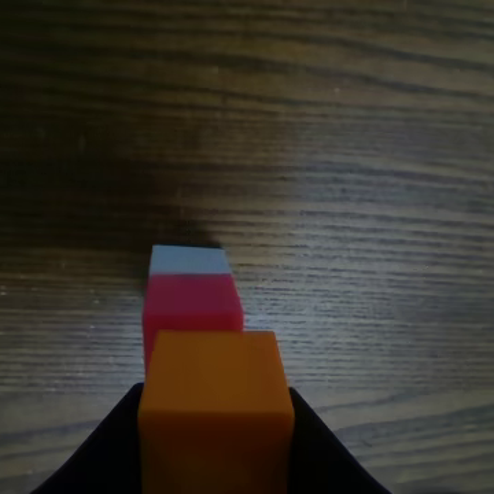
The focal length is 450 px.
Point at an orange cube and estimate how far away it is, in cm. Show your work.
Location: (216, 413)
Edges: (139, 412), (292, 412)
Size in the image = 292 - 139 = 153 px
True size ≈ 2.6 cm
Distance = focal length × true size / size in the image = 450 × 2.6 / 153 = 7.6 cm
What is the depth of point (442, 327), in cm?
17.7
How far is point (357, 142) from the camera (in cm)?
15.5
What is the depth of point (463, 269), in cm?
17.1
